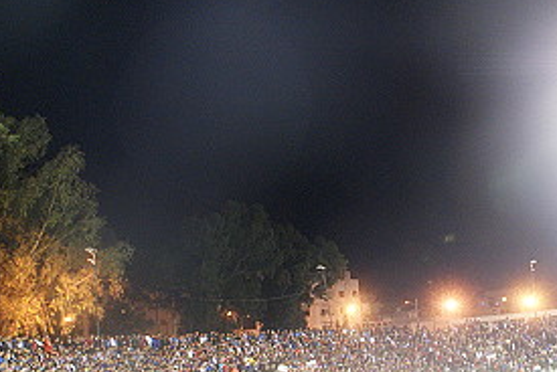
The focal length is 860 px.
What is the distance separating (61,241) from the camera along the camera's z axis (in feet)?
178

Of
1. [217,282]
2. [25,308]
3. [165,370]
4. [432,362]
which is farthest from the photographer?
[217,282]

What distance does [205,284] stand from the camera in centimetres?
7922

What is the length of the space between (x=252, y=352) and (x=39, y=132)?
1839 cm

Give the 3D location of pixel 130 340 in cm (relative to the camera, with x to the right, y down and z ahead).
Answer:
(-773, 826, 4673)

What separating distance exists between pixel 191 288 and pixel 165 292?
285 cm

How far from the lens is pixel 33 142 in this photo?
53.5 meters

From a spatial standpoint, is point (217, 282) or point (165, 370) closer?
point (165, 370)

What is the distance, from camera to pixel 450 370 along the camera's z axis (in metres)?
56.1

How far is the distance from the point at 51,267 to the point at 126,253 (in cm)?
726

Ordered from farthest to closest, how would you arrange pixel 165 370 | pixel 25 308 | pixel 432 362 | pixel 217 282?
pixel 217 282 → pixel 432 362 → pixel 25 308 → pixel 165 370

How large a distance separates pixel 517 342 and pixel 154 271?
34.3 metres

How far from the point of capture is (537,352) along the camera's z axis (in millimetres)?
61536

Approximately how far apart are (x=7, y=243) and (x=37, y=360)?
61.7 feet

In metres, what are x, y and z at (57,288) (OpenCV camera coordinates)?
(-12.96, 6.14, 53.15)

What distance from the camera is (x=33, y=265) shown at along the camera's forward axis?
2033 inches

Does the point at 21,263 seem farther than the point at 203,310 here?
No

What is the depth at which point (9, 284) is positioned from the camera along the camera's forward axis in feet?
166

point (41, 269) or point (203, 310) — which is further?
point (203, 310)

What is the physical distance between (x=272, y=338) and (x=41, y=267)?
14.8 metres

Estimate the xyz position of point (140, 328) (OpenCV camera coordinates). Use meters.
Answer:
(-12.50, 13.23, 81.08)

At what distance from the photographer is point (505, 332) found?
67556 millimetres

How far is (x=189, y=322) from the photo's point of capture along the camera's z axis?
263 ft
